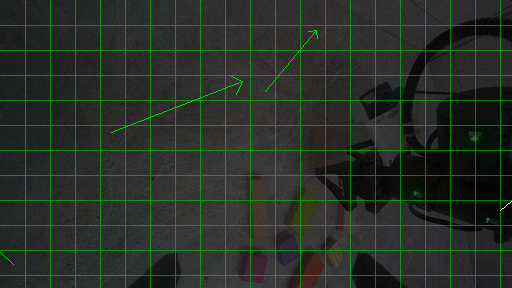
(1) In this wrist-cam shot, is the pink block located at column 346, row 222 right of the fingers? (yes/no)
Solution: Yes
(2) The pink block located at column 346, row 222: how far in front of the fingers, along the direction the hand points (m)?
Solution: 0.199 m
